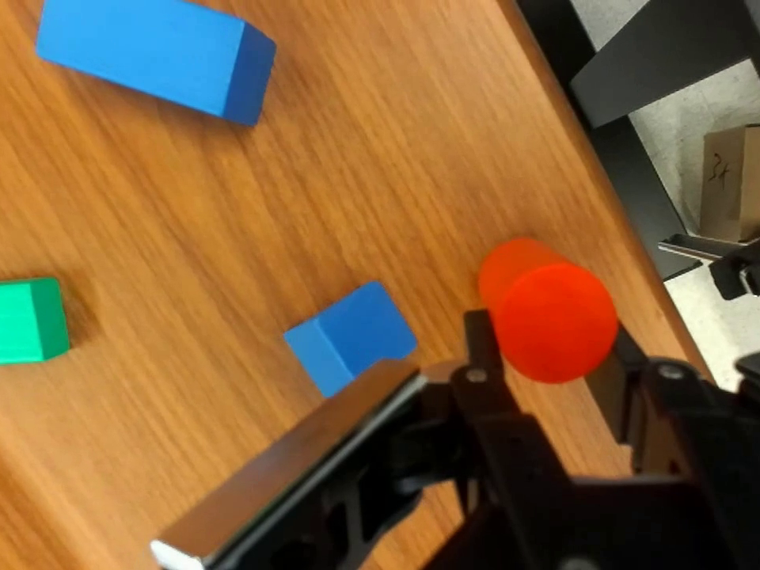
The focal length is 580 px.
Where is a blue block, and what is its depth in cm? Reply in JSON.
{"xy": [358, 333], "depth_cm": 19.3}
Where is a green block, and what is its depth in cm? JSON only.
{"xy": [2, 317], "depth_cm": 19.6}
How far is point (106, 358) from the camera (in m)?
0.213
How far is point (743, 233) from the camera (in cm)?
82.5
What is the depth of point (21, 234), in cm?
20.7
